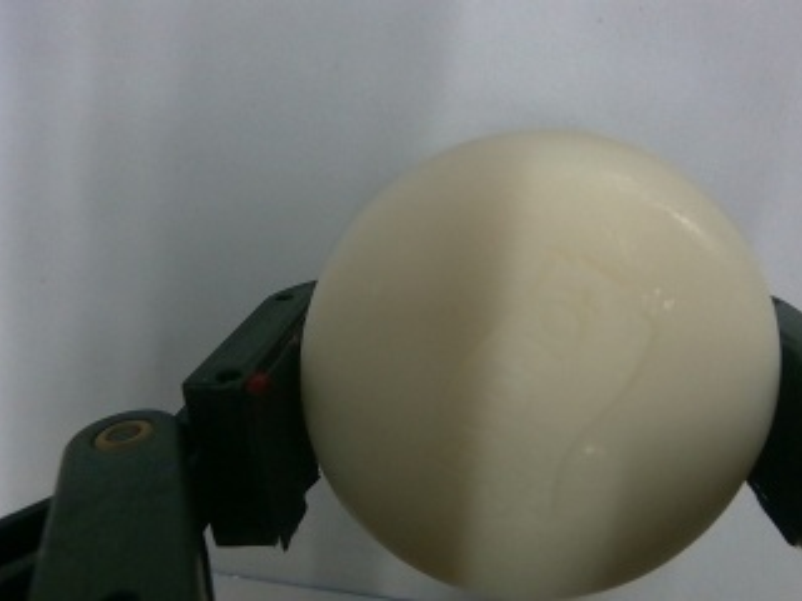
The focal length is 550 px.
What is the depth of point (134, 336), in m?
0.108
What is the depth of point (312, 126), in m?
0.100
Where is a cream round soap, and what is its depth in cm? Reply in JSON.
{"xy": [540, 339], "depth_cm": 6.9}
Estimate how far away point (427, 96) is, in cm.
10.0
